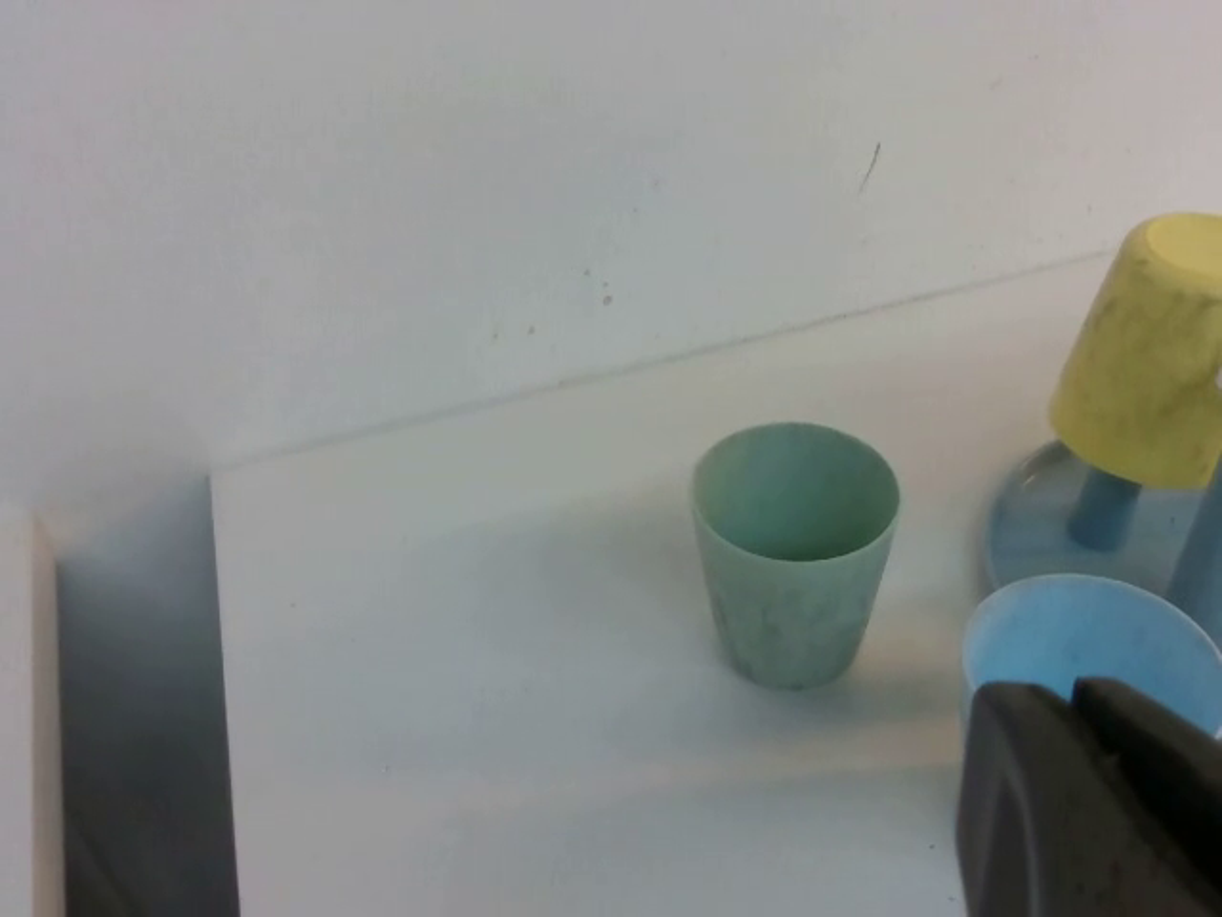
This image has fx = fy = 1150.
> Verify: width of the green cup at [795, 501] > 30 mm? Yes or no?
Yes
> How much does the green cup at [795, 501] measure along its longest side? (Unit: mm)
Roughly 110 mm
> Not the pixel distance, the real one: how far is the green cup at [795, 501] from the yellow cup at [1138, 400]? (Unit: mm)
Roughly 137 mm
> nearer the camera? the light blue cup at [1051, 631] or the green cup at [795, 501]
The light blue cup
